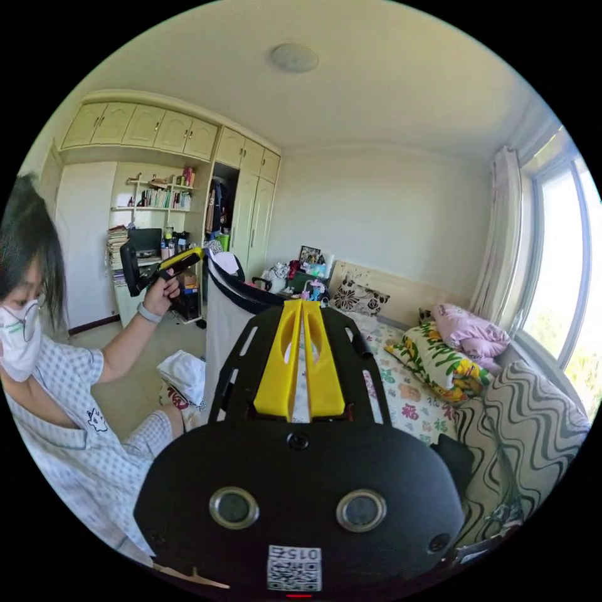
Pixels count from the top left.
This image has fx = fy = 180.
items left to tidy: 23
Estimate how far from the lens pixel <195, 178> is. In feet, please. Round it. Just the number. 6
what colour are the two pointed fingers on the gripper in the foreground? they're yellow.
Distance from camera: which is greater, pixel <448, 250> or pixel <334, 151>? pixel <334, 151>
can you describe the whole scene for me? it's a bright bedroom seen through a round fisheye view, with a bed covered in patterned bedding and pillows beside a window. on the left, a person in a face mask and checked clothes is holding up a gripper tool, with shelves, a desk and tall cupboards behind them. another gripper points into the room from the bottom of the picture.
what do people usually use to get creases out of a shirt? an iron or a steamer
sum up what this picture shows a masked person holds a gripper tool in a sunny bedroom, while a second gripper fills the front of the view.
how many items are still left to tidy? there are 23 items left to tidy.
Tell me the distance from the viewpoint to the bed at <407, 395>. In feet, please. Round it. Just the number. 3
